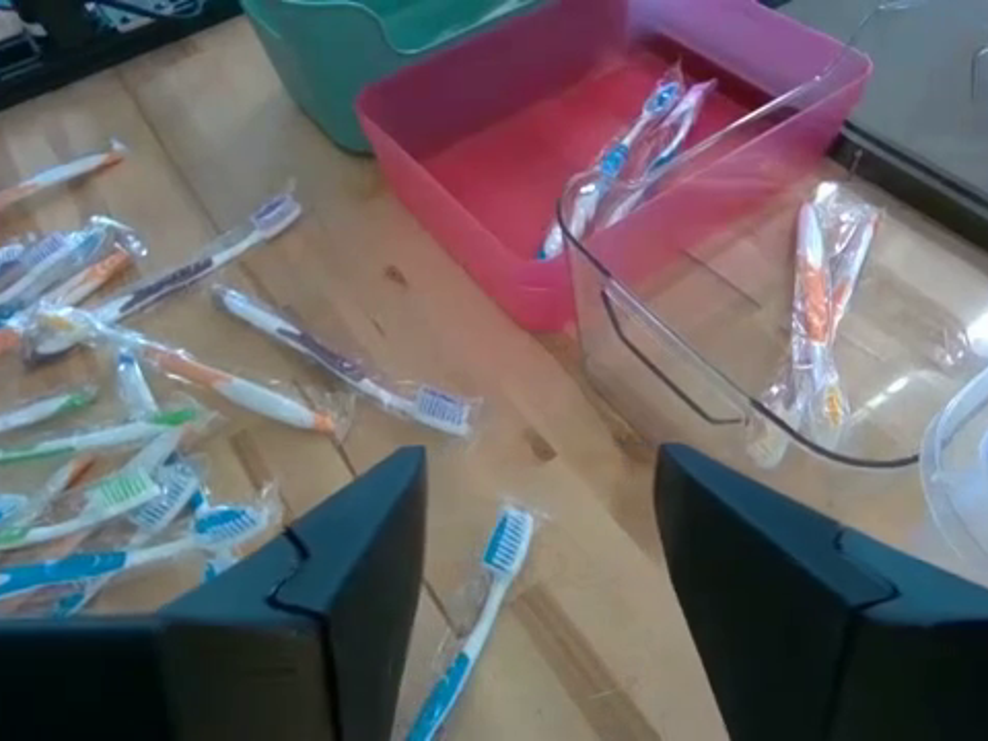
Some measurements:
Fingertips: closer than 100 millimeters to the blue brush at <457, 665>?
no

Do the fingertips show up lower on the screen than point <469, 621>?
no

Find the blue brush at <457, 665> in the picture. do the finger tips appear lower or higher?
higher

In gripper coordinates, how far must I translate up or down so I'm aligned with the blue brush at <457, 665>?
154 millimeters down

